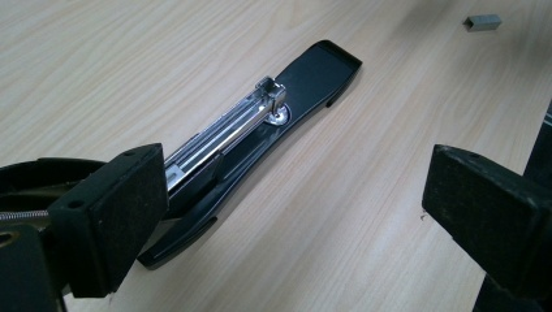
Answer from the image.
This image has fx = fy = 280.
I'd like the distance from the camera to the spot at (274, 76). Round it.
26 centimeters.
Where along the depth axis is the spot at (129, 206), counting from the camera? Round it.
7 centimeters.
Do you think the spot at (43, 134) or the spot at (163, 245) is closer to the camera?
The spot at (163, 245).
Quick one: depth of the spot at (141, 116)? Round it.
23 centimeters.
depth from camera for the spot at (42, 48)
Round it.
25 centimeters.
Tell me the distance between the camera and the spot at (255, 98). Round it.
19 centimeters.
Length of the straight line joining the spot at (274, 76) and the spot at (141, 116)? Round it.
12 centimeters.
